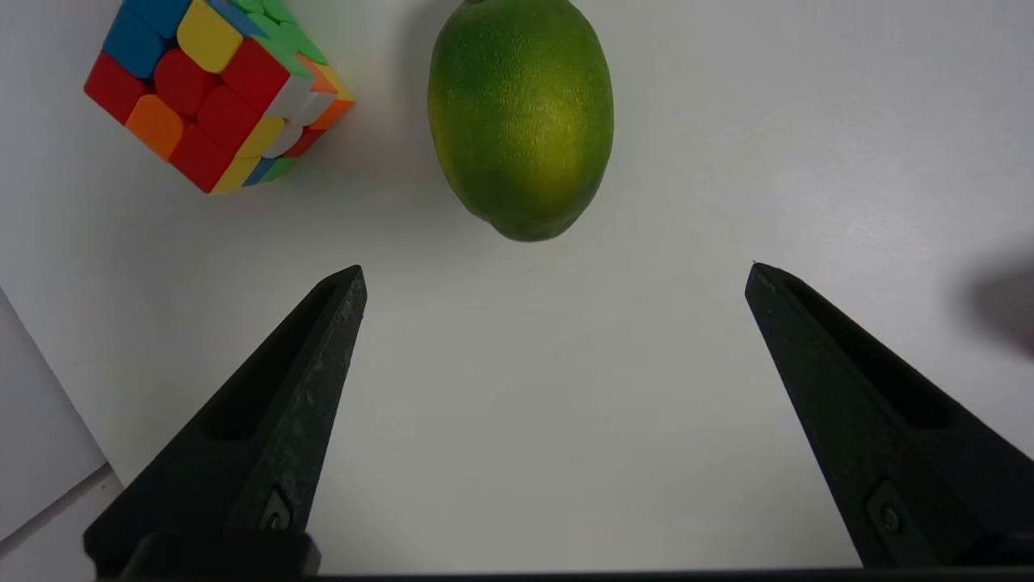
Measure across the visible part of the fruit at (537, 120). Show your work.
Physical size: about 6.2 cm
Edges: (430, 120), (612, 120)
Size in pixels = 612 - 430 = 182 px
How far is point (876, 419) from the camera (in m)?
0.079
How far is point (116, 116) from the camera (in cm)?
18.4
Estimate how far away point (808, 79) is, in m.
0.207
